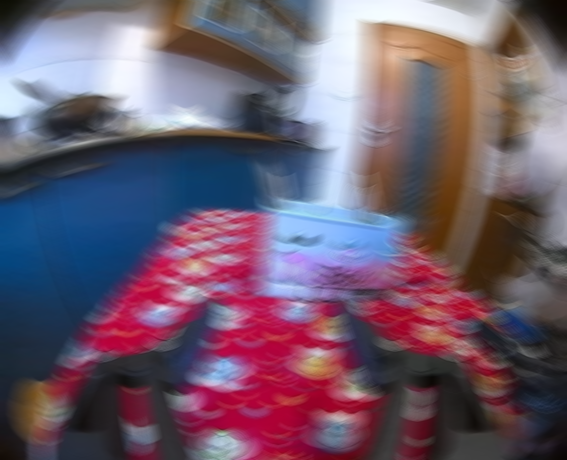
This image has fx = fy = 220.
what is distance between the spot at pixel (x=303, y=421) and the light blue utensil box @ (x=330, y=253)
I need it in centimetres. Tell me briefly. I'd say 17.7 cm.
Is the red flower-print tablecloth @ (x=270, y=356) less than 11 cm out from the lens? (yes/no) No
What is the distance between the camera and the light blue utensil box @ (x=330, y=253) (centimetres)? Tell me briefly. Close to 24.9 cm.
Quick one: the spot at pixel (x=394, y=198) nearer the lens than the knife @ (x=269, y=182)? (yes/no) No
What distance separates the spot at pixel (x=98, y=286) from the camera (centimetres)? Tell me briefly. Around 45.6 cm.
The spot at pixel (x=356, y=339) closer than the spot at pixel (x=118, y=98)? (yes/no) Yes
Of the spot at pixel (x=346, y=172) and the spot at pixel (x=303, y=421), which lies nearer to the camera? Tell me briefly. The closer one is the spot at pixel (x=303, y=421).
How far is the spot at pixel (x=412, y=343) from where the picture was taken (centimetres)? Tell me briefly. I'd say 20.0 cm.
